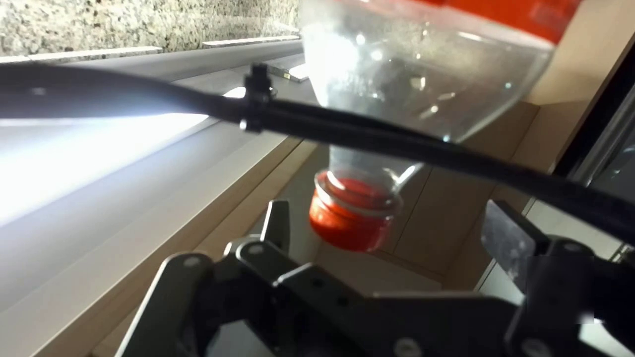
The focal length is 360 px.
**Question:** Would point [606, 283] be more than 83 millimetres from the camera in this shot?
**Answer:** yes

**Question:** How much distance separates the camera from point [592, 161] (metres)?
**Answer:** 1.237 metres

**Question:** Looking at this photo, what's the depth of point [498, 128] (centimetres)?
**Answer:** 166.0 centimetres

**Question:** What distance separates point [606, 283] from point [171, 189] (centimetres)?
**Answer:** 31.8 centimetres

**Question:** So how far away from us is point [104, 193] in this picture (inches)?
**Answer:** 12.3 inches

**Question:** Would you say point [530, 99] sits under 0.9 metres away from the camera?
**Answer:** no

